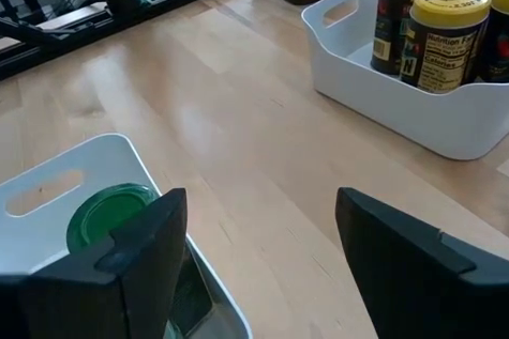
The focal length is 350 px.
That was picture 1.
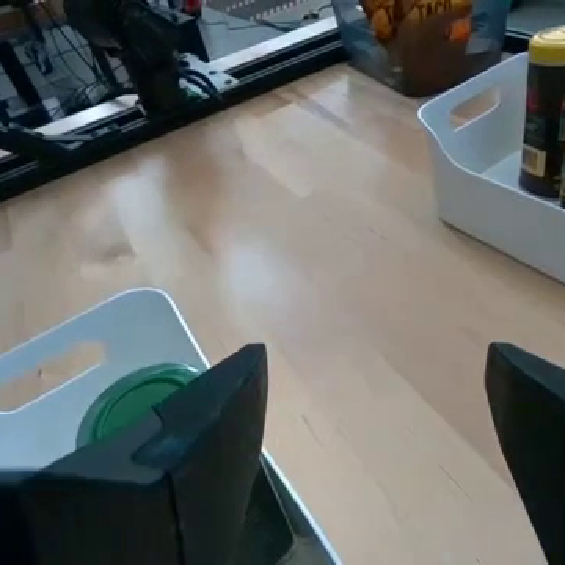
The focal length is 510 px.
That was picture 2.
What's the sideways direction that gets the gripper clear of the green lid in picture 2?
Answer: right
